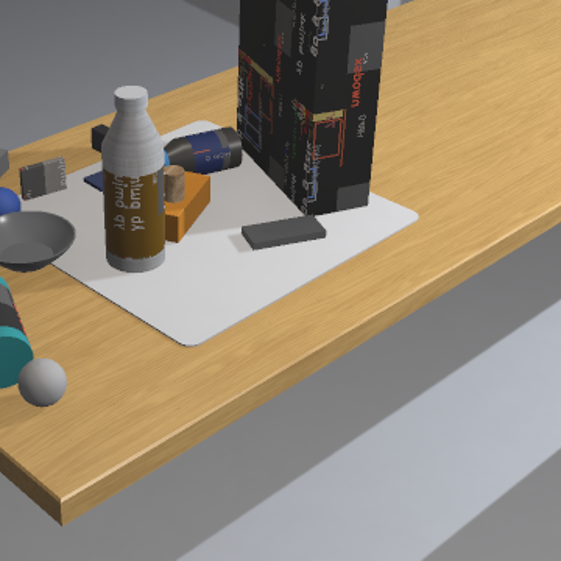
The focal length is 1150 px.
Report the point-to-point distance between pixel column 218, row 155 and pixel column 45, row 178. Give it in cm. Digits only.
19

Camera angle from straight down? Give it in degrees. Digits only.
57

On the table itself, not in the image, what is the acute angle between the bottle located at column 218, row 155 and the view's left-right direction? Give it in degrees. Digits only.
30

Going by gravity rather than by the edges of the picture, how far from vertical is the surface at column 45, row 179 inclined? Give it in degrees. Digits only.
0

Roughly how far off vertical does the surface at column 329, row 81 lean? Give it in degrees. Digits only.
0

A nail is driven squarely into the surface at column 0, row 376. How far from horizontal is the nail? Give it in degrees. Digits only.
0

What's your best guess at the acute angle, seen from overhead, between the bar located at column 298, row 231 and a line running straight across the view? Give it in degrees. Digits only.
22

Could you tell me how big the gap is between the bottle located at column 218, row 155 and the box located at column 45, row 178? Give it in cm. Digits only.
9

